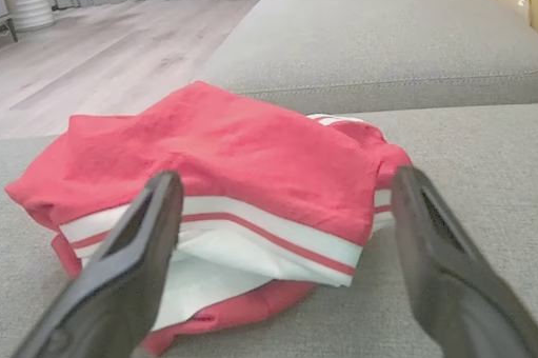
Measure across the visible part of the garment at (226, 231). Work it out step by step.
True span ≈ 12.7 cm
Edge pixels: (180, 89), (255, 320)
Apparent span = √((255 − 180)² + (320 − 89)²) = 243 px
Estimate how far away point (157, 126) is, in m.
0.268
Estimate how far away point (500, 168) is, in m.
0.347
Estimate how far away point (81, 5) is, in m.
4.150
